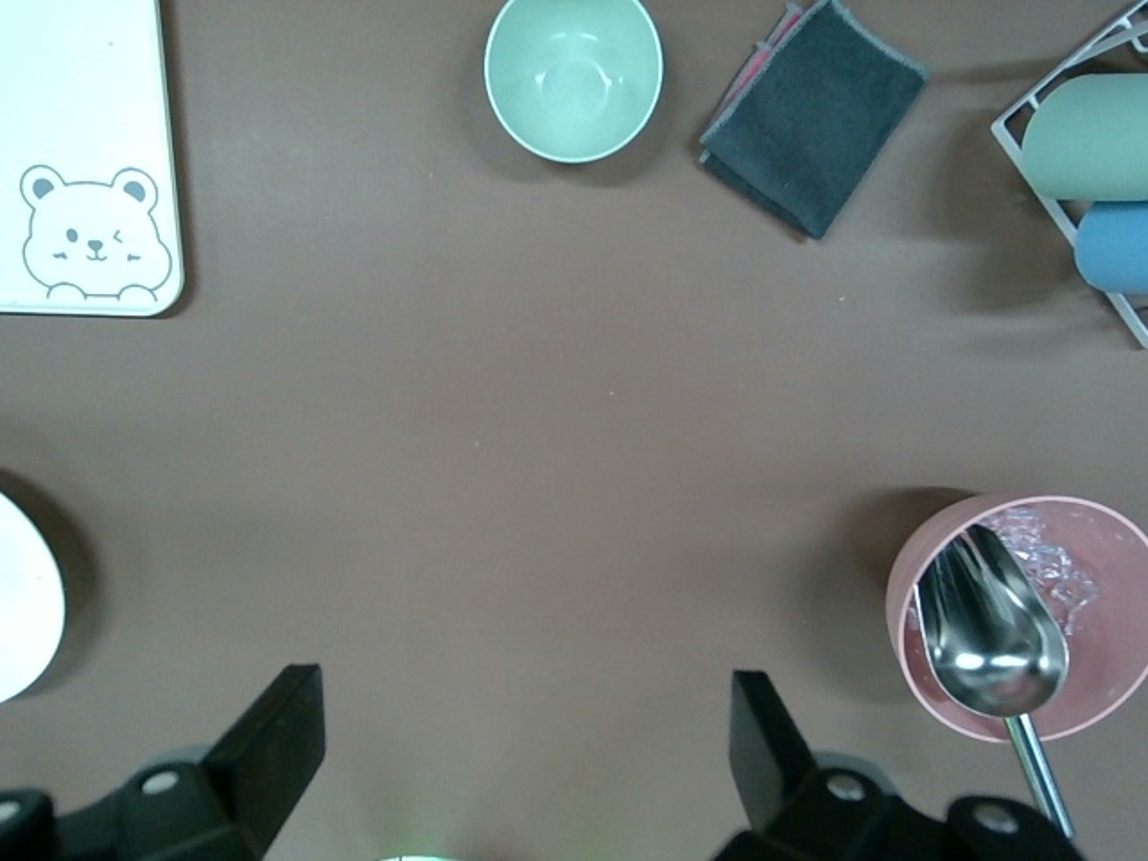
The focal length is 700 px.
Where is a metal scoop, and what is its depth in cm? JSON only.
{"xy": [994, 641], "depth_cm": 52.3}
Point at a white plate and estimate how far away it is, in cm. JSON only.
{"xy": [29, 574], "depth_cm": 57.7}
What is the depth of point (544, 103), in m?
0.501
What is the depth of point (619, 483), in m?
0.571
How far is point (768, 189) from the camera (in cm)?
50.7
